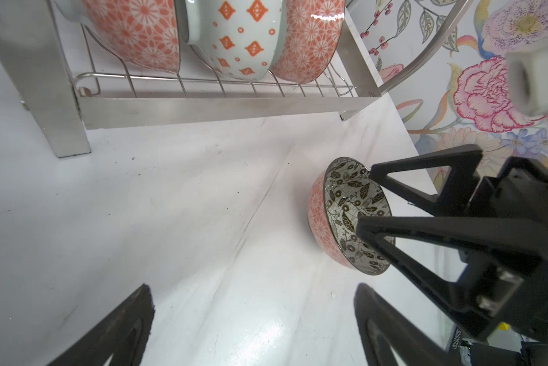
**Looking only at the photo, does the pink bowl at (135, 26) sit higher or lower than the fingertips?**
higher

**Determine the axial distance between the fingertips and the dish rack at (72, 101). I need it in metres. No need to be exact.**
0.05 metres

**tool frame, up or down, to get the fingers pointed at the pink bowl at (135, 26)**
up

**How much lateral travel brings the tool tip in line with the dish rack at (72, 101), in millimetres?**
left: 95 millimetres

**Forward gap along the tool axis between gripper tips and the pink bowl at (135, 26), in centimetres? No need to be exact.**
7 centimetres

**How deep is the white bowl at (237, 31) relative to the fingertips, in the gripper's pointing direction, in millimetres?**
113 millimetres

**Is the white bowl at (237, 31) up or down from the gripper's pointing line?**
up

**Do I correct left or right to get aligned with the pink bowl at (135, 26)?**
left

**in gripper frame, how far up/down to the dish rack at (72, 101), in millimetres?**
up: 73 millimetres

